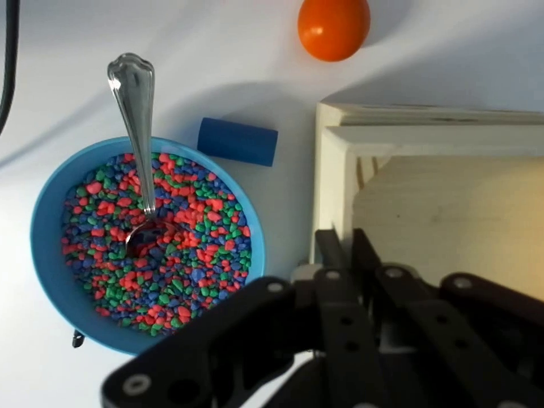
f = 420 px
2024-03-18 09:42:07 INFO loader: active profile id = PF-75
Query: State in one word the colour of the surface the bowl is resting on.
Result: White
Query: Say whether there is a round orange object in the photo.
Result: Yes, there is a round orange object near the top.
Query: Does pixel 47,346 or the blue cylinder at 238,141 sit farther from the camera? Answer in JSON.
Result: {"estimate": "pixel 47,346"}
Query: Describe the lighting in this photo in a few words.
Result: Bright, with soft shadows
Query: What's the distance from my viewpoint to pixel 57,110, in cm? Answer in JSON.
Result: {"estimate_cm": 34.2}
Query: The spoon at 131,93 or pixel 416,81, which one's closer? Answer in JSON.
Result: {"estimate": "spoon at 131,93"}
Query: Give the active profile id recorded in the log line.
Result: PF-75
